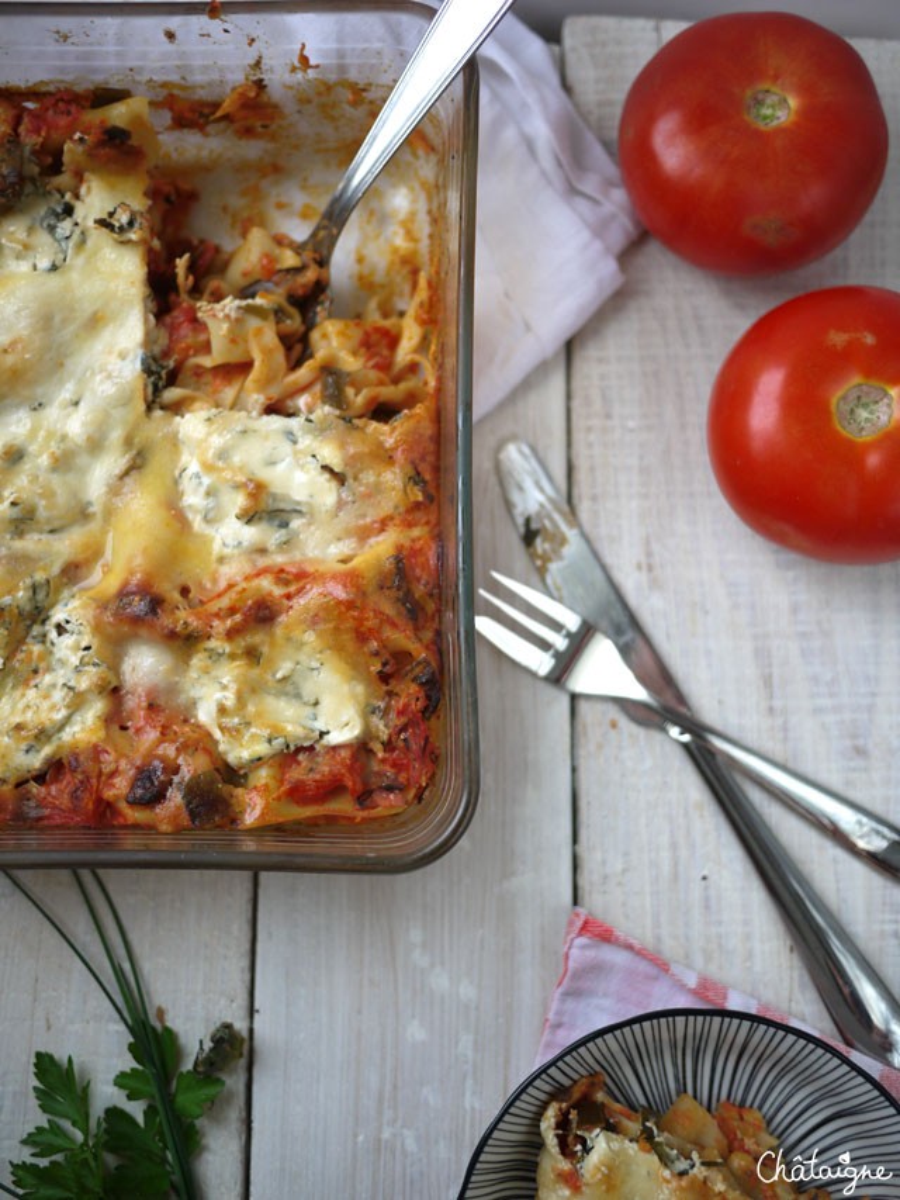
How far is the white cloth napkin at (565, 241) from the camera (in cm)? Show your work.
Edges: (510, 15), (502, 400)
True size ≈ 12.4 cm
Size in pixels = √((510 - 502)² + (400 - 15)²) = 385 px
Focal length ≈ 1740 px
Depth = focal length · true size / size in pixels = 1740 · 12.4 / 385 = 56.0 cm
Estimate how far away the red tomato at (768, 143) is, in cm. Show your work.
Edges: (616, 143), (888, 143)
True size ≈ 8.2 cm
Size in pixels = 888 - 616 = 272 px
Depth = focal length · true size / size in pixels = 1740 · 8.2 / 272 = 52.5 cm
